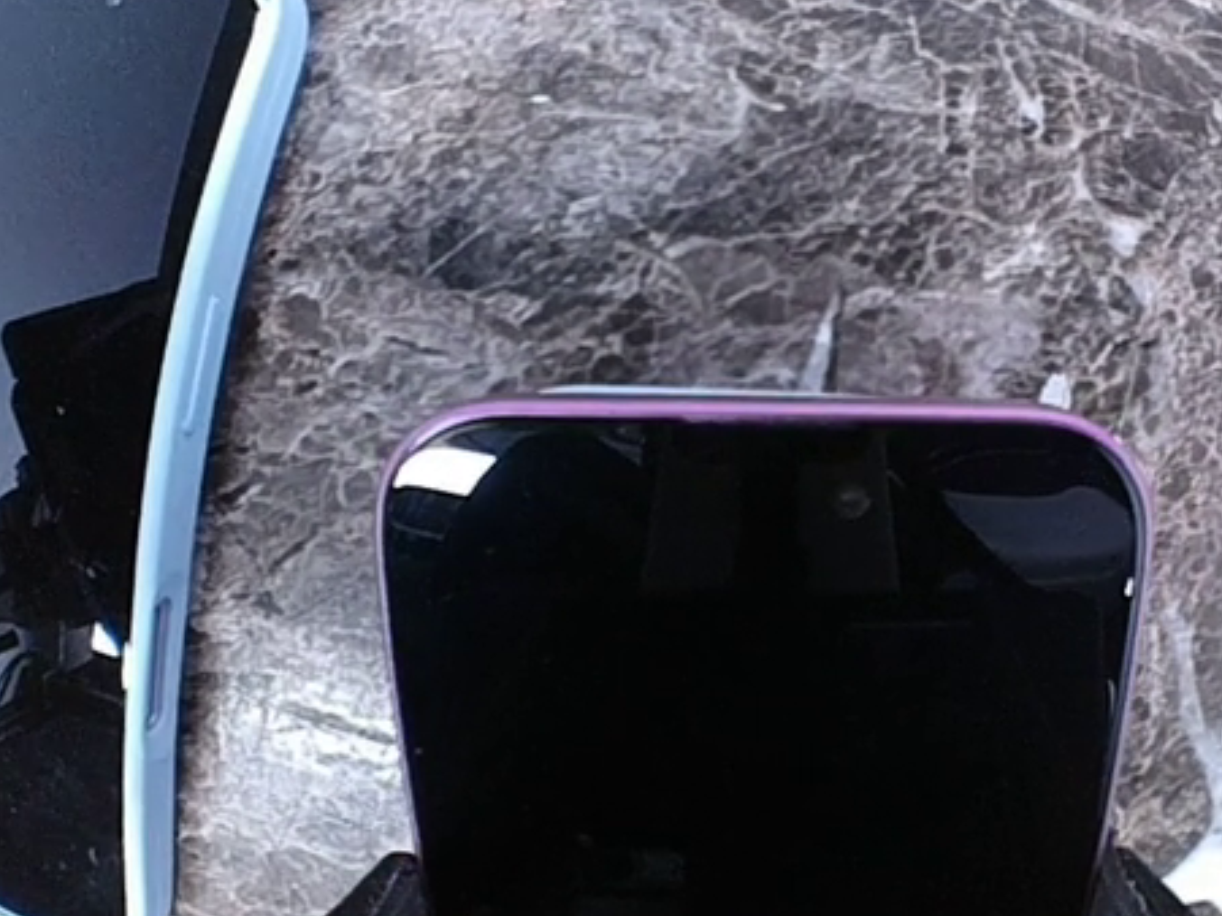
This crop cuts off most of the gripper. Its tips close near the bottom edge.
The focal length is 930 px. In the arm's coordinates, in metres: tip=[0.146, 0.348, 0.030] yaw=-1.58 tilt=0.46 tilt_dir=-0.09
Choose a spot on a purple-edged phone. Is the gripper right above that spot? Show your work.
Purple-edged phone: at (765, 705)
Where the gripper would land: (755, 910)
Gap right in the picture ≈ 0.001 m
Gap up in the picture ≈ 0.026 m
Picture right, in the arm's axes = (cos(yaw), sin(yaw)) = (cos(-1.58), sin(-1.58)) = (-0.009, -1.000)
Picture up, in the arm's axes = (-sin(yaw), cos(yaw)) = (1.000, -0.009)
Move = gap right · picture right + gap up · picture up = 0.001 · (-0.009, -1.000) + 0.026 · (1.000, -0.009) = (0.026, -0.001) m
Target = tip + move = (0.146, 0.348) + (0.026, -0.001) = (0.172, 0.347) m
Length of the move = √(0.026² + (-0.001)²) = 0.026 m
Lined up (within 0.02 m)? 0.026 ≥ 0.02, so no
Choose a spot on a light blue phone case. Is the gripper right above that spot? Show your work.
Light blue phone case: at (215, 247)
Where the gripper would land: (755, 910)
Gap right in the picture ≈ -0.066 m
Gap up in the picture ≈ 0.076 m
Picture right, in the arm's axes = (cos(yaw), sin(yaw)) = (cos(-1.58), sin(-1.58)) = (-0.009, -1.000)
Picture up, in the arm's axes = (-sin(yaw), cos(yaw)) = (1.000, -0.009)
Move = gap right · picture right + gap up · picture up = -0.066 · (-0.009, -1.000) + 0.076 · (1.000, -0.009) = (0.077, 0.065) m
Target = tip + move = (0.146, 0.348) + (0.077, 0.065) = (0.223, 0.413) m
Length of the move = √(0.077² + 0.065²) = 0.101 m
Lined up (within 0.02 m)? 0.101 ≥ 0.02, so no
